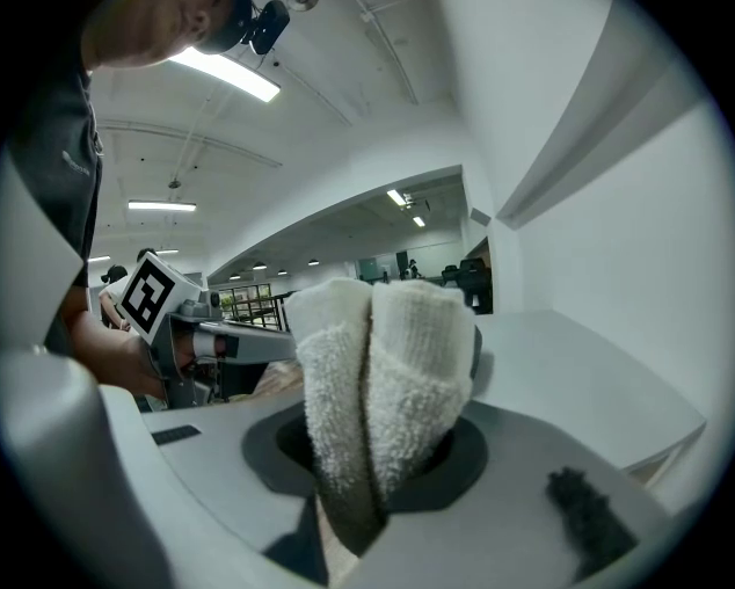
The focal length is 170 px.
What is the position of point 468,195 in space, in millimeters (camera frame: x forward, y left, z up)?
(1456, -1007, 993)

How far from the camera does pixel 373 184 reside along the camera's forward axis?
190.9 cm

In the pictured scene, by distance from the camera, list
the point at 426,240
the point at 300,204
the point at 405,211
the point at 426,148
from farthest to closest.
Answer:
the point at 426,240 → the point at 405,211 → the point at 300,204 → the point at 426,148

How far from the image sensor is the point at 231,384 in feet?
0.508

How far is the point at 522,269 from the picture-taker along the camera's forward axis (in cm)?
119.1

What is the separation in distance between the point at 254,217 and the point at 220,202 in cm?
154.0

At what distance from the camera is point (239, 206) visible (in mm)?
3422

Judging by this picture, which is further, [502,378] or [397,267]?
[397,267]

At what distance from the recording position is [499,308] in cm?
142.3

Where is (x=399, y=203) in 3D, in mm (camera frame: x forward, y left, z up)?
(4017, -787, 2270)

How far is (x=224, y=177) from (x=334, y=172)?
2617mm

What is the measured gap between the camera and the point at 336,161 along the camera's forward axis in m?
2.098

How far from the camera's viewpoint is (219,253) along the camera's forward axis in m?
4.222

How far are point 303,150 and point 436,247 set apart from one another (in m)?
4.844

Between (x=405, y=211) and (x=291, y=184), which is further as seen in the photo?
(x=405, y=211)

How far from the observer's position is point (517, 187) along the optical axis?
70.7 cm

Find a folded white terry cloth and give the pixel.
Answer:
[385,370]

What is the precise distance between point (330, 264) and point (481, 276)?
15.614 feet
